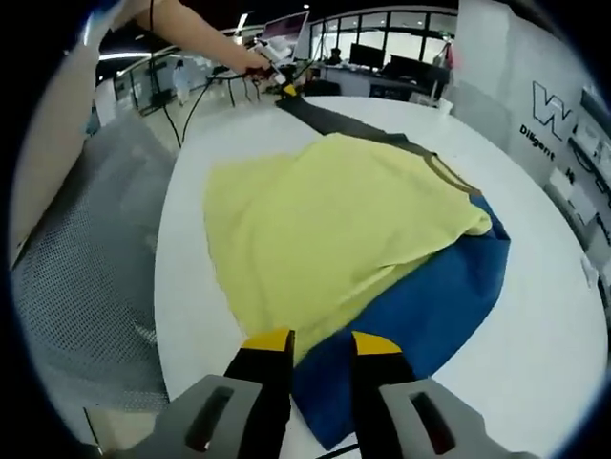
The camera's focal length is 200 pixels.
Distance of the surface at x=410, y=283 from the lens?
0.171 m
What distance separates the surface at x=242, y=233 from the camera?
0.203 m
Which is nearer to us in this shot, the surface at x=410, y=284 or the surface at x=410, y=91?
The surface at x=410, y=284
Which one is more distant from the lens: the surface at x=465, y=139 or the surface at x=310, y=153?
The surface at x=465, y=139
What's the distance to the surface at x=198, y=184 from the camera position?
0.259 m
